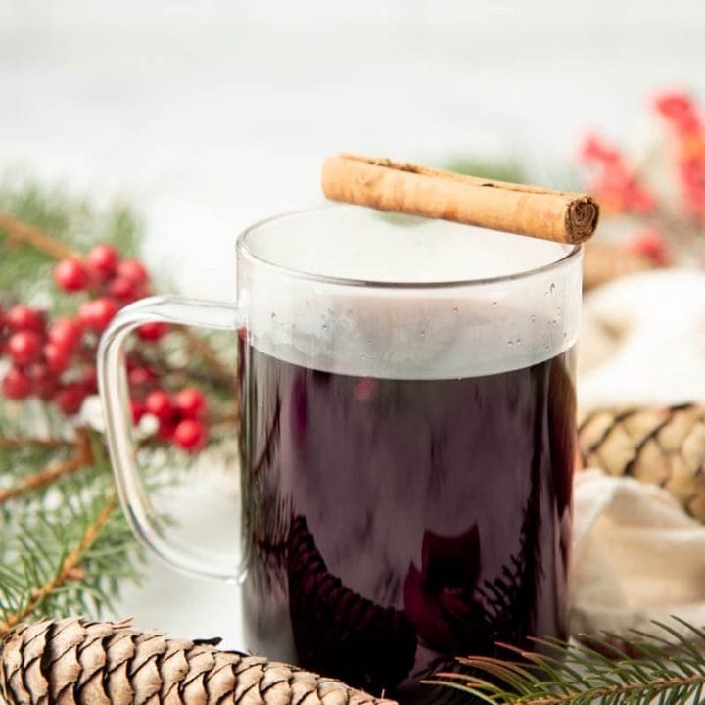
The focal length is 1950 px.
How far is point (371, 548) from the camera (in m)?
0.45
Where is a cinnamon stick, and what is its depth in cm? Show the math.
Pixel: (459, 199)
Endpoints: (322, 173), (596, 222)
Size in the image = √((596 - 322)² + (222 - 173)²) = 278 px
Actual size ≈ 6.7 cm
Distance = focal length · actual size / size in the image = 1950 · 6.7 / 278 = 47.0 cm
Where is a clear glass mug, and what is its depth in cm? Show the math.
Pixel: (385, 442)
Endpoints: (373, 211), (400, 696)
Size in the image = √((400 - 373)² + (696 - 211)²) = 486 px
Actual size ≈ 11.4 cm
Distance = focal length · actual size / size in the image = 1950 · 11.4 / 486 = 45.7 cm
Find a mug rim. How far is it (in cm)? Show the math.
Pixel: (380, 283)
Endpoints: (236, 245), (577, 257)
Size in the image = √((577 - 236)² + (257 - 245)²) = 341 px
Actual size ≈ 7.9 cm
Distance = focal length · actual size / size in the image = 1950 · 7.9 / 341 = 45.2 cm
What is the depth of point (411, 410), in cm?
44.0
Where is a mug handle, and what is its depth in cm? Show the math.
Pixel: (123, 424)
Endpoints: (145, 299), (163, 559)
Size in the image = √((163 - 145)² + (559 - 299)²) = 261 px
Actual size ≈ 6.7 cm
Distance = focal length · actual size / size in the image = 1950 · 6.7 / 261 = 50.1 cm
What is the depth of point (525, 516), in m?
0.46
